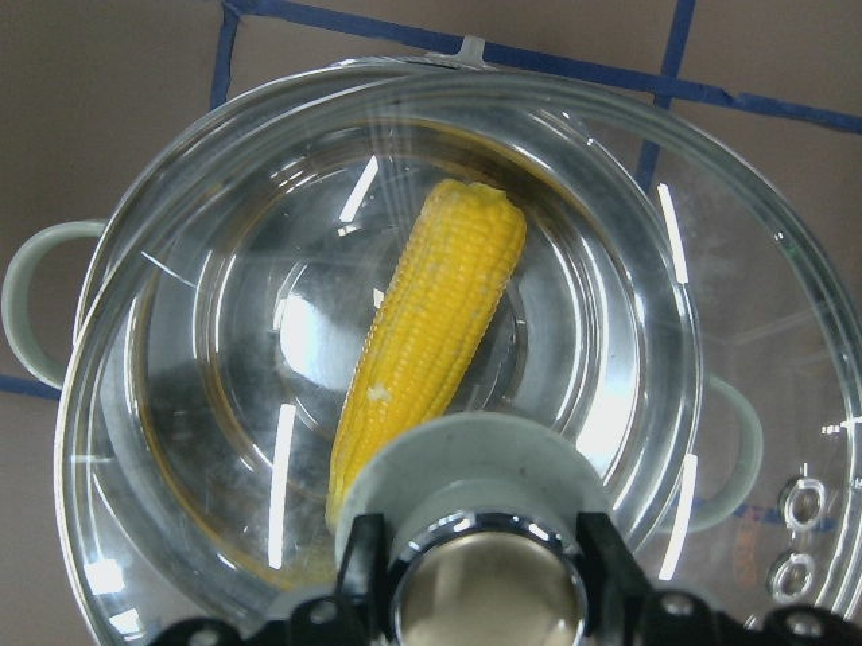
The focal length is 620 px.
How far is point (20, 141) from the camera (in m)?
0.348
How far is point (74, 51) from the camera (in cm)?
33.9
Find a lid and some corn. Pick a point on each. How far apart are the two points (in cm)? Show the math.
Lid: pixel (734, 490), depth ≈ 28.1 cm
Corn: pixel (459, 259), depth ≈ 26.6 cm
Gap across the image ≈ 16.2 cm
Depth gap = 28.1 − 26.6 = 1.5 cm
Total distance = √(gap across the image² + depth gap²) = √(16.2² + 1.5²) = 16.3 cm
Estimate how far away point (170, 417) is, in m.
0.272
